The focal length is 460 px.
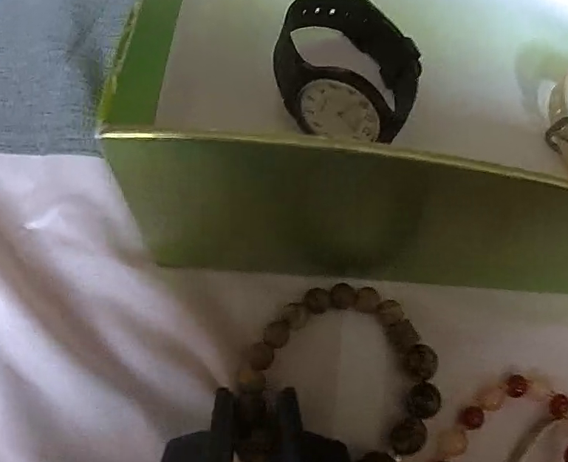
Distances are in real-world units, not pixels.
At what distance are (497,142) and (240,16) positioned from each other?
121mm

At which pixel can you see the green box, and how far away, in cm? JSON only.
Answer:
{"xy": [401, 215], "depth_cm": 9.8}

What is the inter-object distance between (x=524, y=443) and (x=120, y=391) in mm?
133

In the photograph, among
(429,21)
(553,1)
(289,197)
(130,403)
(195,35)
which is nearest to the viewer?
(289,197)

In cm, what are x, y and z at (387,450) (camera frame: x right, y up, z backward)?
(3.2, -6.5, -12.2)

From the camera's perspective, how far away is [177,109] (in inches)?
6.29

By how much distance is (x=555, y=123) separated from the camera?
0.169m

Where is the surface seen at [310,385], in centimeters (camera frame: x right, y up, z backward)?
(0.8, -4.5, -12.8)

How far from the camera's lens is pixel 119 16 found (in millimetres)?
180

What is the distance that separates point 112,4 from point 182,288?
142mm

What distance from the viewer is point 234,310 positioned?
13.4cm

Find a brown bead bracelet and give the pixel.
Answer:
[353,296]

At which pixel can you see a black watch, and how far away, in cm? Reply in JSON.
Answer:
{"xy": [346, 75], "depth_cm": 13.4}

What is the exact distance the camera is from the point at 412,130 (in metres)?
0.168

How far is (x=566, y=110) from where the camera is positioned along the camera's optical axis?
0.531 feet

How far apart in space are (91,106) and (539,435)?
0.661 ft

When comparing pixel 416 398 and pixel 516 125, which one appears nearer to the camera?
pixel 416 398

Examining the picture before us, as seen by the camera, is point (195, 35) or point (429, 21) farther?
point (429, 21)

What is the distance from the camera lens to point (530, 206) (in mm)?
88

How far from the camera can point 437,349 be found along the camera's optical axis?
0.446ft
